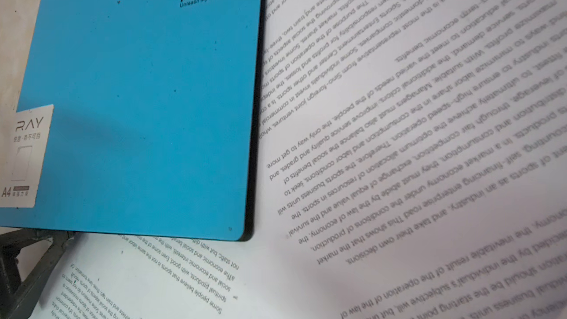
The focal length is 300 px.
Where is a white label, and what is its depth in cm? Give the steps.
Pixel: (30, 135)
Edges: (14, 207), (36, 108)
Size in pixels = √((36 - 14)² + (207 - 108)²) = 101 px
Actual size ≈ 8.2 cm
Depth = focal length × actual size / size in pixels = 300 × 8.2 / 101 = 24.4 cm
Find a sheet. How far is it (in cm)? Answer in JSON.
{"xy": [147, 296], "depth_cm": 19.4}
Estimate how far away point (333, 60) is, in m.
0.161
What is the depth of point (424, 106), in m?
0.139
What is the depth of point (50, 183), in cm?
23.2
